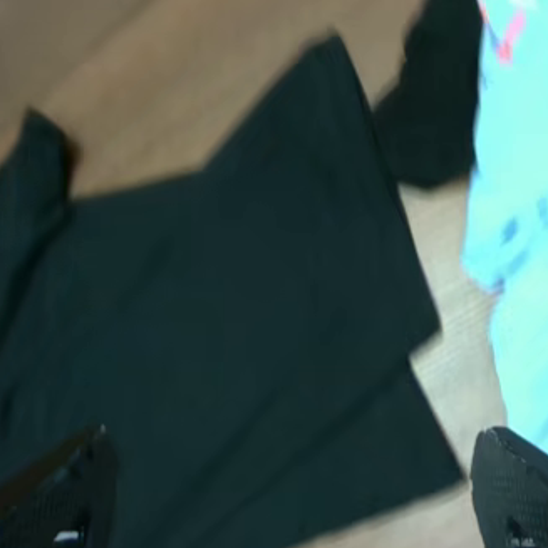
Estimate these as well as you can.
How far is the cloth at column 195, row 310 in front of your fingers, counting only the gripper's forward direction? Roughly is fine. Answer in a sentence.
The cloth at column 195, row 310 lies ahead of the gripper tips, along the gripper axis, by 0.35m.
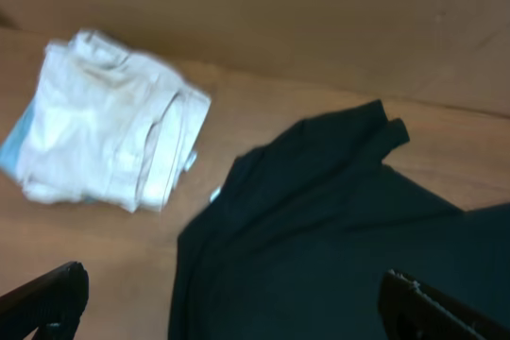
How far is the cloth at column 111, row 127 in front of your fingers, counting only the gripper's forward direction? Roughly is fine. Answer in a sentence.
The cloth at column 111, row 127 lies ahead of the gripper tips, along the gripper axis, by 0.40m.
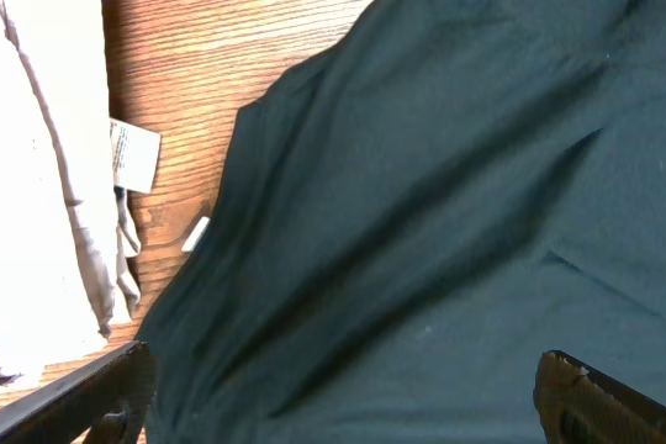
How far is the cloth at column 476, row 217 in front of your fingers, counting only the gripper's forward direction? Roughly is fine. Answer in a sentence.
The cloth at column 476, row 217 lies ahead of the gripper tips, along the gripper axis, by 0.16m.
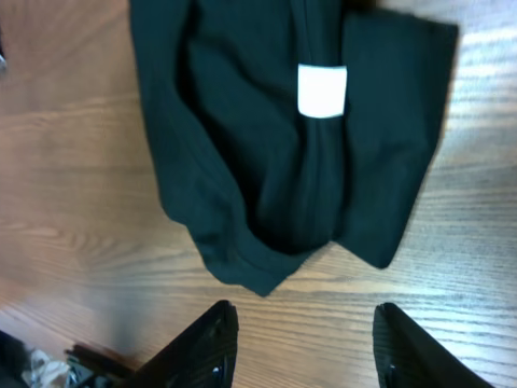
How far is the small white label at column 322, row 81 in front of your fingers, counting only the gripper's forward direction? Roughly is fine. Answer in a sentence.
The small white label at column 322, row 81 lies ahead of the gripper tips, along the gripper axis, by 0.13m.
